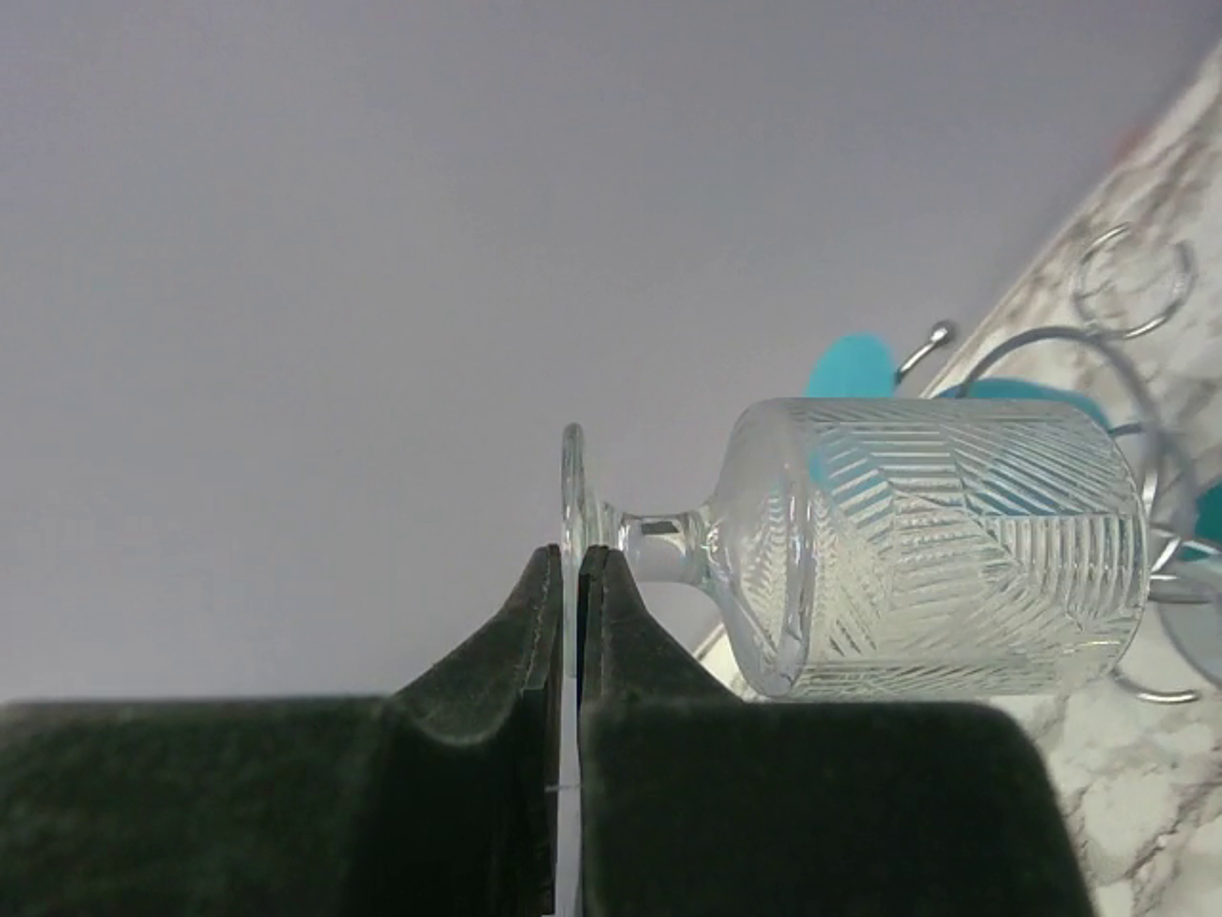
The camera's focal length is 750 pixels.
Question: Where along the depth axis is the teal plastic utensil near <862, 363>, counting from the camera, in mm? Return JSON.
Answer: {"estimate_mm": 401}

